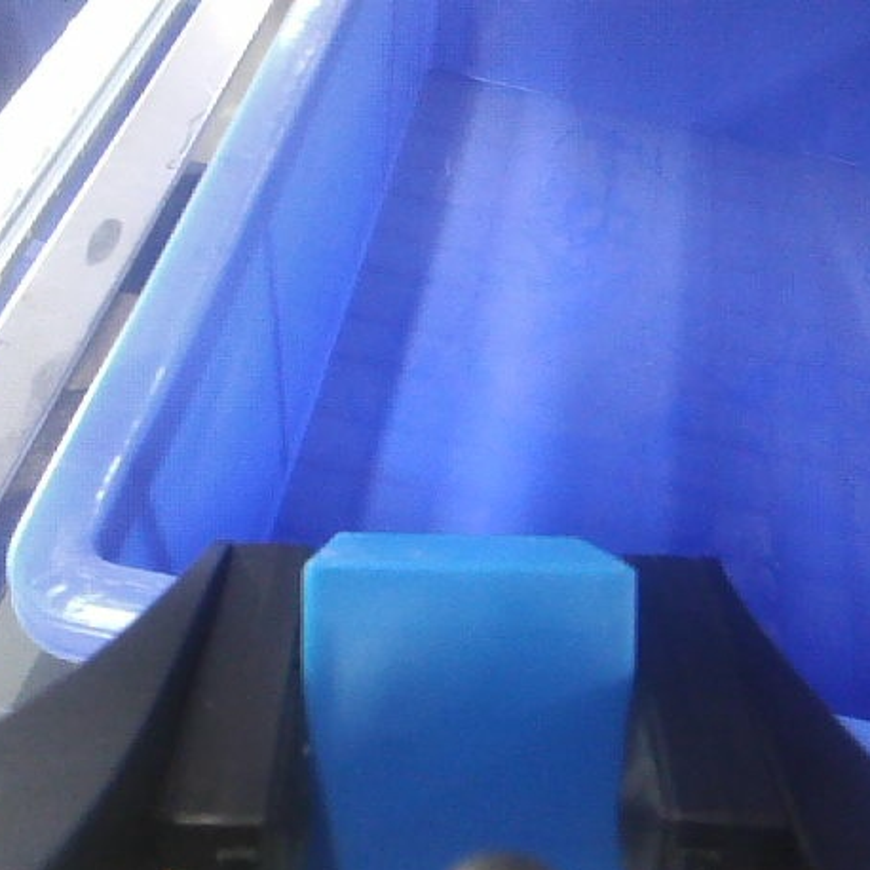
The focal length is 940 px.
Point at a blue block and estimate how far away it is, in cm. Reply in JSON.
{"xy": [470, 713], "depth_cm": 9.1}
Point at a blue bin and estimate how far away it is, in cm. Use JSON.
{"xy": [690, 361], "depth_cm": 47.5}
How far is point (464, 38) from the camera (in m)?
0.562
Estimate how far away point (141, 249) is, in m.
0.449
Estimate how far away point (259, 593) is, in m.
0.102
